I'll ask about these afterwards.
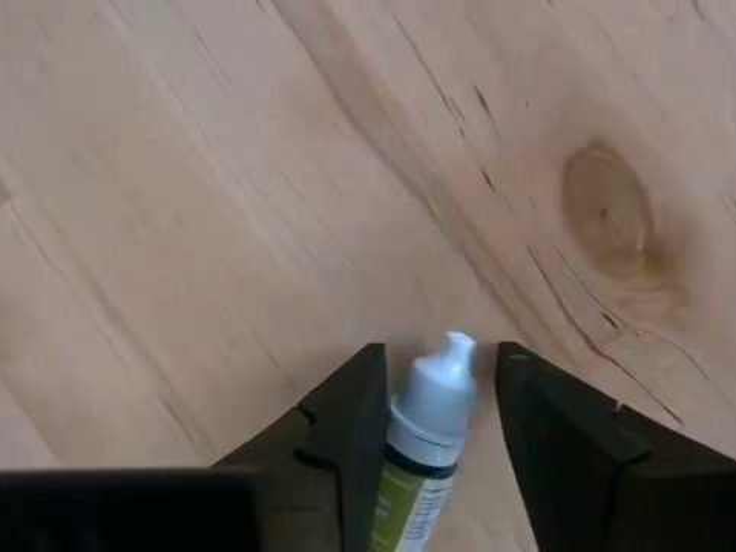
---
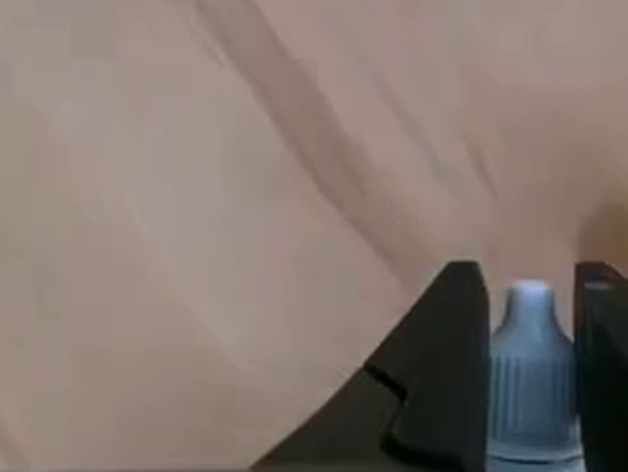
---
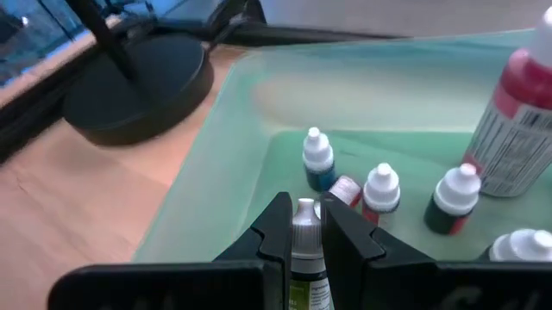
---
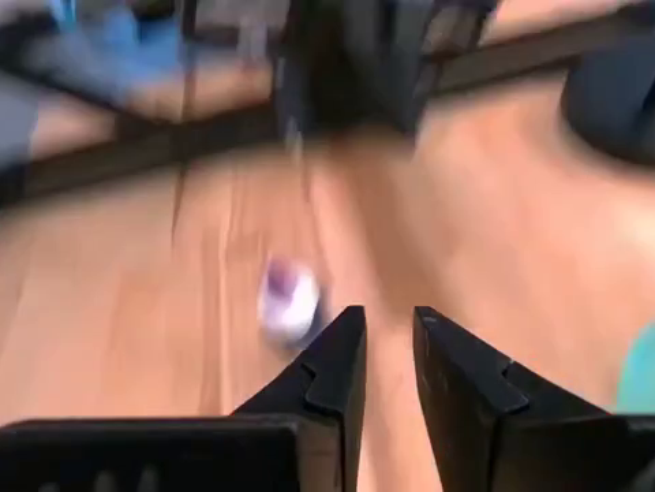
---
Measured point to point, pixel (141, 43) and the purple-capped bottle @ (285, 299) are 22.3 inches apart.
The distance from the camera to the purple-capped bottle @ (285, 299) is 8.5 inches.
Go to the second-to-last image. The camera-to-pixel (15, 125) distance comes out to 11.7 inches.
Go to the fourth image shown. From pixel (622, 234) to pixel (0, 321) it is 19.3 inches.
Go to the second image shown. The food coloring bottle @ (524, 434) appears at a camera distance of 3.8 inches.
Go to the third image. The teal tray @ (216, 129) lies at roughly 6.6 inches from the camera.
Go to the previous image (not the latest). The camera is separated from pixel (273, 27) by 12.2 inches.
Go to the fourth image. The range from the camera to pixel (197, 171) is 17.2 inches.
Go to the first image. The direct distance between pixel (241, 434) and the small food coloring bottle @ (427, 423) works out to 1.7 inches.
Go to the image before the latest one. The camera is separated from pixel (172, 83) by 10.3 inches.
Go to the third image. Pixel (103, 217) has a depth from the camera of 8.4 inches.
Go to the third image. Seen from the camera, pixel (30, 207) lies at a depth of 9.2 inches.
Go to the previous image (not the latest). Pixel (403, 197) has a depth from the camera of 6.8 inches.
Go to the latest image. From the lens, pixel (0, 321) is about 14.5 inches away.
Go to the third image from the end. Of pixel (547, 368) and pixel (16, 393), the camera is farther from pixel (16, 393).
